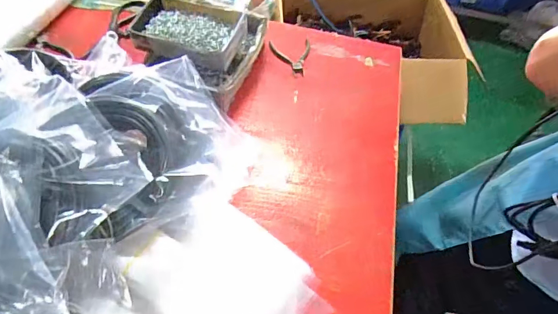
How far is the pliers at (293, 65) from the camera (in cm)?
91.8
